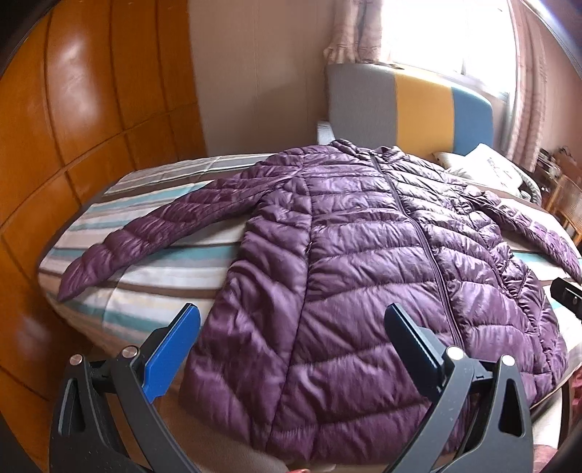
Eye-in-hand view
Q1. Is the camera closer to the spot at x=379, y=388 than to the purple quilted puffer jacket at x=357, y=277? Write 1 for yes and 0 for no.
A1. 1

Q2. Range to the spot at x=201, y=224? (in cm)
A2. 31.2 centimetres

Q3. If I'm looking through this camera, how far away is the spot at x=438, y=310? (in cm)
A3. 16.7 centimetres

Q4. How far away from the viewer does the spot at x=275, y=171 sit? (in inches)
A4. 16.0 inches

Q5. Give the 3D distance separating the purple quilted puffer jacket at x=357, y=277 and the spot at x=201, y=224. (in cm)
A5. 23.0 centimetres

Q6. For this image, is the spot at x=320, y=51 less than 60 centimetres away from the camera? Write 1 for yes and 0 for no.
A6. 0

